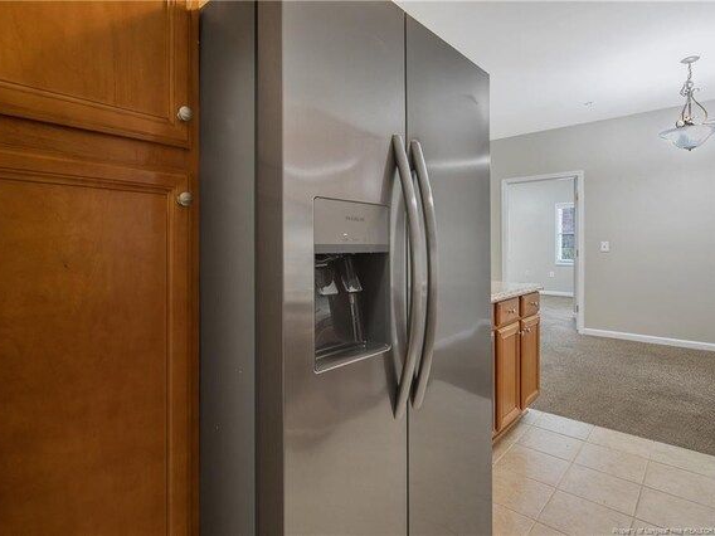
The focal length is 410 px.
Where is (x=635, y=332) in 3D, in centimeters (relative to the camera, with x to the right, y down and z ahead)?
(326, 76, 488)

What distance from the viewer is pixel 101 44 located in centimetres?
80

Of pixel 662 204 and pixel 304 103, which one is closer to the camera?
pixel 304 103

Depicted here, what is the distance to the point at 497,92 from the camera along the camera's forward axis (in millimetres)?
4062

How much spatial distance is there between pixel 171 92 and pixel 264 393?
695mm

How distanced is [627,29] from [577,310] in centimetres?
344

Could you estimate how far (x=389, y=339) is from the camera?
40.8 inches

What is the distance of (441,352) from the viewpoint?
47.2 inches

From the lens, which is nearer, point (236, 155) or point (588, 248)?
point (236, 155)

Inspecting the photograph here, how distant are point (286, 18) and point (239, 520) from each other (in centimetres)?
107

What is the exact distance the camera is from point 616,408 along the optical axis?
2.93 metres

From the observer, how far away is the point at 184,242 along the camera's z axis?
36.9 inches

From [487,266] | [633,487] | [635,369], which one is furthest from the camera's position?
[635,369]

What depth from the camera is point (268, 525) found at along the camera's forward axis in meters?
0.84

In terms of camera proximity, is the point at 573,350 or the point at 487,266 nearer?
the point at 487,266

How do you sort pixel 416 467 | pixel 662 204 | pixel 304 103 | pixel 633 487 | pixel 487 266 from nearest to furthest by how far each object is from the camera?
pixel 304 103 < pixel 416 467 < pixel 487 266 < pixel 633 487 < pixel 662 204

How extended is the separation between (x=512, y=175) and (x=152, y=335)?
18.6ft

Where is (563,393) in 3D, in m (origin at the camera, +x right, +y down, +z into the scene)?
(1.60, 0.97, 3.21)

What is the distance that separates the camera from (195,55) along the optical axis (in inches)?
37.3

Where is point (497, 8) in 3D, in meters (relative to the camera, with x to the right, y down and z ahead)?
(0.88, -1.64, 2.60)

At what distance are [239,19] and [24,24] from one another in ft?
1.27

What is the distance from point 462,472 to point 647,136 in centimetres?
494

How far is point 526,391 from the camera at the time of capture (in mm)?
2503
